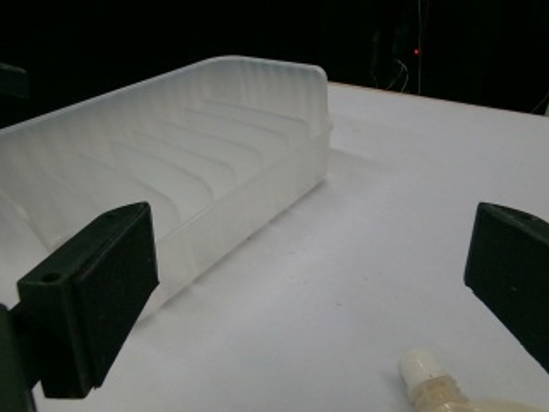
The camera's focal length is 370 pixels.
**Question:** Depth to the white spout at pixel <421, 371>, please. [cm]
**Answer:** Approximately 16.3 centimetres.

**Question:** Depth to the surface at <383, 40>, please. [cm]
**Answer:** Approximately 169.2 centimetres.

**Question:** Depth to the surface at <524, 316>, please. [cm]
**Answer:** Approximately 7.7 centimetres.

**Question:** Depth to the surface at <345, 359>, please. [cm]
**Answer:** Approximately 18.8 centimetres.

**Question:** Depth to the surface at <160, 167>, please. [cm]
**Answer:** Approximately 26.2 centimetres.

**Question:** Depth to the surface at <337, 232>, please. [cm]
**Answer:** Approximately 27.0 centimetres.

